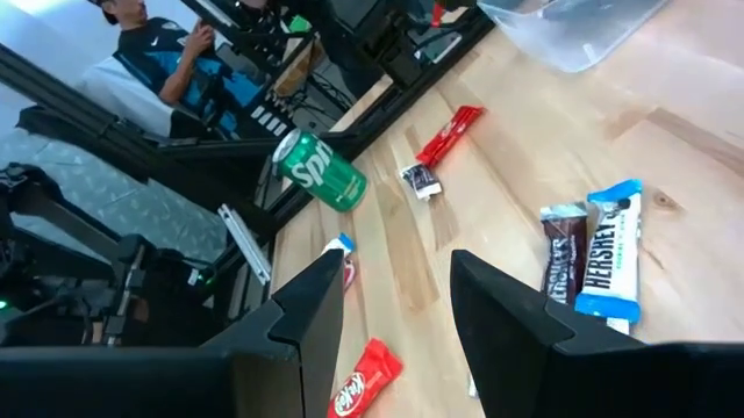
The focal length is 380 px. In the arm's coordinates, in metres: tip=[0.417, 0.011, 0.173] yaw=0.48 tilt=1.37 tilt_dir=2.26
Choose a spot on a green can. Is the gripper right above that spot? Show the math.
Green can: pixel (320, 168)
Going straight down, the gripper lands: below the picture
Gap right in the picture ≈ -0.172 m
Gap up in the picture ≈ 0.334 m
Picture right, in the arm's axes = (cos(yaw), sin(yaw)) = (cos(0.48), sin(0.48)) = (0.887, 0.462)
Picture up, in the arm's axes = (-sin(yaw), cos(yaw)) = (-0.462, 0.887)
Move = gap right × picture right + gap up × picture up = -0.172 × (0.887, 0.462) + 0.334 × (-0.462, 0.887) = (-0.307, 0.217) m
New position = tip + move = (0.417, 0.011) + (-0.307, 0.217) = (0.110, 0.228) m
Length of the move = √((-0.307)² + 0.217²) = 0.376 m
Lined up (within 0.02 m)? 0.376 ≥ 0.02, so no
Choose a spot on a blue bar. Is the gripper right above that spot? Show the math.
Blue bar: pixel (610, 251)
Going straight down, the gripper lands: below the picture
Gap right in the picture ≈ 0.040 m
Gap up in the picture ≈ 0.091 m
Picture right, in the arm's axes = (cos(yaw), sin(yaw)) = (cos(0.48), sin(0.48)) = (0.887, 0.462)
Picture up, in the arm's axes = (-sin(yaw), cos(yaw)) = (-0.462, 0.887)
Move = gap right × picture right + gap up × picture up = 0.040 × (0.887, 0.462) + 0.091 × (-0.462, 0.887) = (-0.007, 0.099) m
New position = tip + move = (0.417, 0.011) + (-0.007, 0.099) = (0.410, 0.110) m
Length of the move = √((-0.007)² + 0.099²) = 0.099 m
Lined up (within 0.02 m)? 0.099 ≥ 0.02, so no
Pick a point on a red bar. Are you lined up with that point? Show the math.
Red bar: pixel (449, 132)
Going straight down, the gripper lands: below the picture
Gap right in the picture ≈ -0.024 m
Gap up in the picture ≈ 0.320 m
Picture right, in the arm's axes = (cos(yaw), sin(yaw)) = (cos(0.48), sin(0.48)) = (0.887, 0.462)
Picture up, in the arm's axes = (-sin(yaw), cos(yaw)) = (-0.462, 0.887)
Move = gap right × picture right + gap up × picture up = -0.024 × (0.887, 0.462) + 0.320 × (-0.462, 0.887) = (-0.169, 0.273) m
New position = tip + move = (0.417, 0.011) + (-0.169, 0.273) = (0.248, 0.284) m
Length of the move = √((-0.169)² + 0.273²) = 0.321 m
Lined up (within 0.02 m)? 0.321 ≥ 0.02, so no
